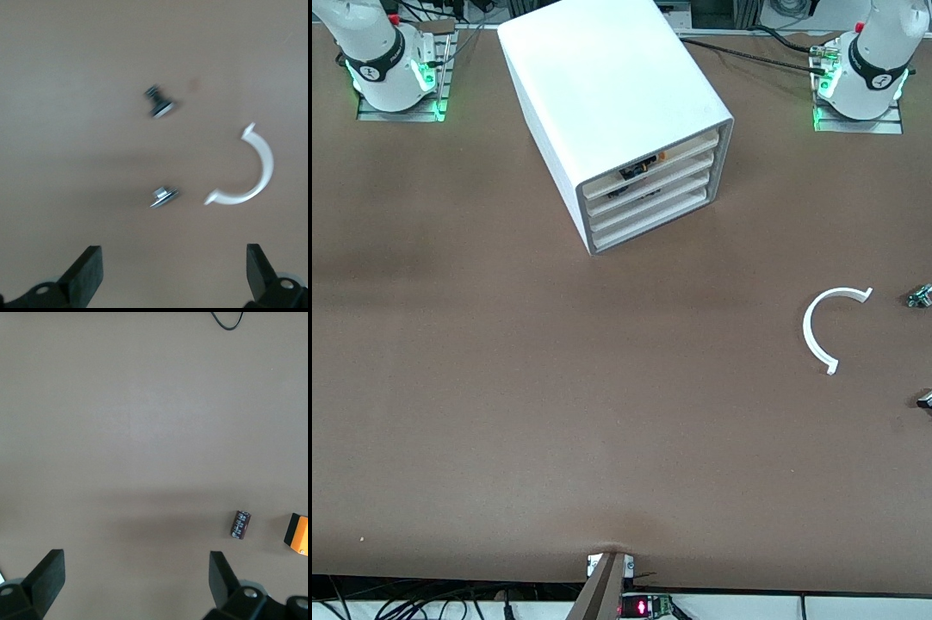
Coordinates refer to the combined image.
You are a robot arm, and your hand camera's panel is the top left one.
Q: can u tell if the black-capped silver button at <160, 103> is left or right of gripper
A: left
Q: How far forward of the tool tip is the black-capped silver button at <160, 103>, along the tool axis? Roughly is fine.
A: approx. 0.39 m
